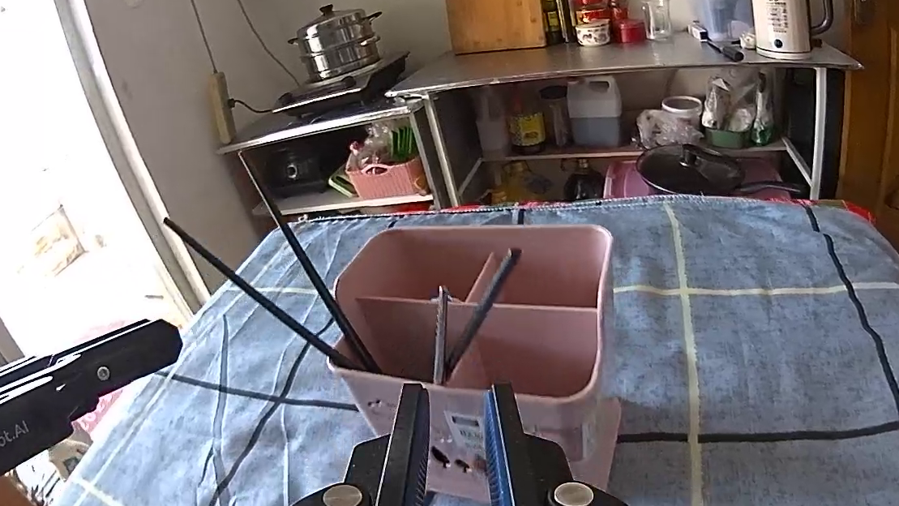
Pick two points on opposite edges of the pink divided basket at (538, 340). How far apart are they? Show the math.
Actual size: about 17.0 cm
Edges: (471, 226), (477, 499)
Size in pixels = sqrt((477 - 471)^2 + (499 - 226)^2) = 273 px
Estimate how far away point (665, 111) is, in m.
1.348
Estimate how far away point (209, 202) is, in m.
1.479
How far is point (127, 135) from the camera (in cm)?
119.3
